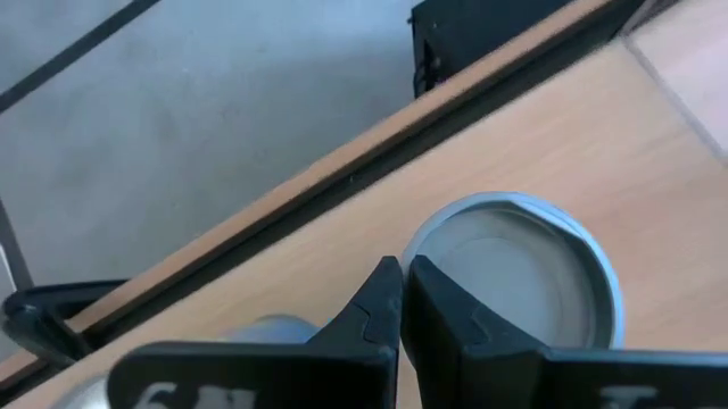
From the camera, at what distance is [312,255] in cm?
19.4

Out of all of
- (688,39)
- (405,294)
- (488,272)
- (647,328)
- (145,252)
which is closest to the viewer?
(405,294)

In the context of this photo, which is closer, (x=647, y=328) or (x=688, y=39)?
(x=647, y=328)

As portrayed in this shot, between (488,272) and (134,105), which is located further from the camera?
(134,105)

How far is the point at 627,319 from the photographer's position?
16.7 centimetres

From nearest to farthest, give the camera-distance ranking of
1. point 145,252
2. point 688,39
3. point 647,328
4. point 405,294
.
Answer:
point 405,294
point 647,328
point 688,39
point 145,252

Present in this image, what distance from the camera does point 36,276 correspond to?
1277 mm

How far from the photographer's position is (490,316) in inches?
2.70

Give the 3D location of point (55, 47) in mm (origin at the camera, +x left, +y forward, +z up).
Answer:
(1204, 1407, 621)

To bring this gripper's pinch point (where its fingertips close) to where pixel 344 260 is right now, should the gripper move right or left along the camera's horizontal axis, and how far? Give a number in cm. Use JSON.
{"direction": "left", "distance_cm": 2.2}

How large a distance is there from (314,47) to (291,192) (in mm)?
1129

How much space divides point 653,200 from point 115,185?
1500 mm

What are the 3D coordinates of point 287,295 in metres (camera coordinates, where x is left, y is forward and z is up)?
(0.042, 0.193, -0.046)

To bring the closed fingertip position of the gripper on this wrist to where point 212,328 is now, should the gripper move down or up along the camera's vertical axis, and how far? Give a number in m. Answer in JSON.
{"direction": "down", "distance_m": 0.046}

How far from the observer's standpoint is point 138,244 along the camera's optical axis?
1225mm

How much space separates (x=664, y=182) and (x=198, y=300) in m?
0.243

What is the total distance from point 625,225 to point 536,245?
85 mm

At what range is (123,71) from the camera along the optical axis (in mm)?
1336

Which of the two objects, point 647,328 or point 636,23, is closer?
point 647,328

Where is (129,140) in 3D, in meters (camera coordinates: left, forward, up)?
(0.841, 1.291, 0.239)

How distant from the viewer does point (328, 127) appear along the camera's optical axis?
1170 mm

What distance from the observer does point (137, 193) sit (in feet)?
4.116

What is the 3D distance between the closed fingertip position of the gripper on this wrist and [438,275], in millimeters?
21

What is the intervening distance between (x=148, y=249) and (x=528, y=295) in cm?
135.1

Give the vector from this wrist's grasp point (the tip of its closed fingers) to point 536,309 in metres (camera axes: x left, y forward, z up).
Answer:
(-0.045, 0.009, -0.014)

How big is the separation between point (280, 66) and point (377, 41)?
332 mm

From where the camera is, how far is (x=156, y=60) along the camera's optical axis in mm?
1317
